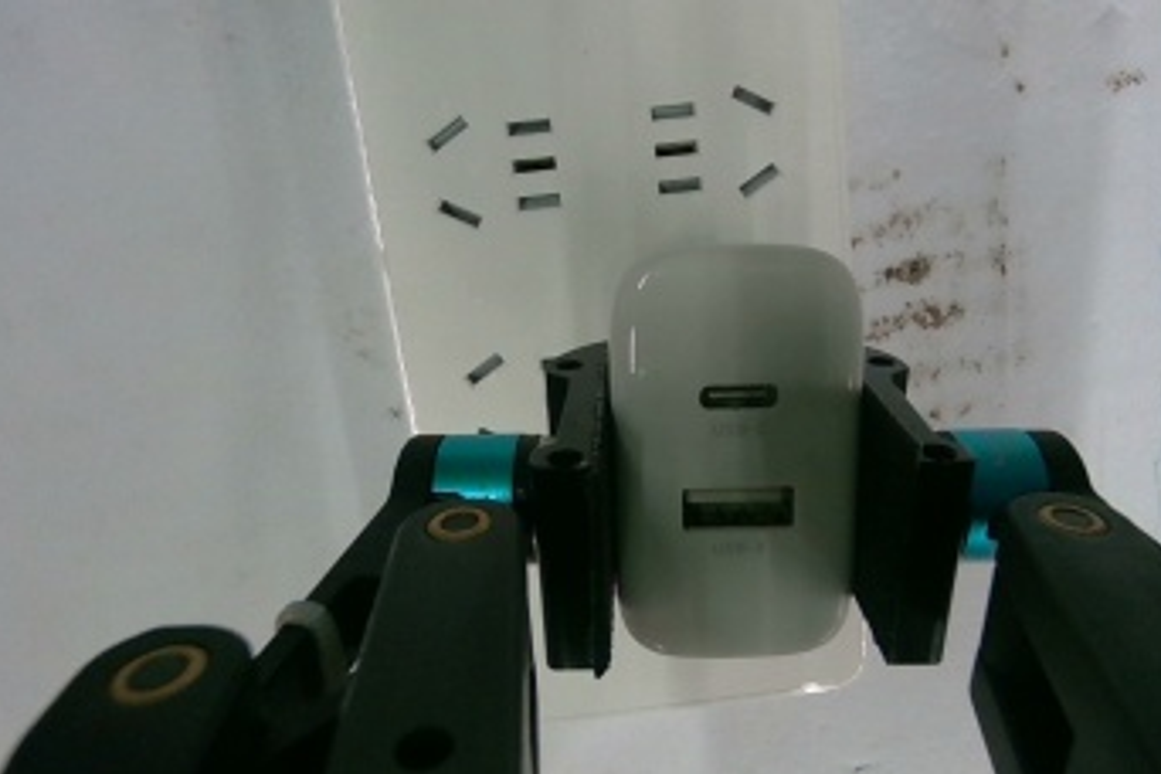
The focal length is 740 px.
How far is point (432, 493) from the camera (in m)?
0.09
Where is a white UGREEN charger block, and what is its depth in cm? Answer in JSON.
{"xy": [734, 347], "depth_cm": 9.3}
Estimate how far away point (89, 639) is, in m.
0.18
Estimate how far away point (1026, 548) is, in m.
0.07
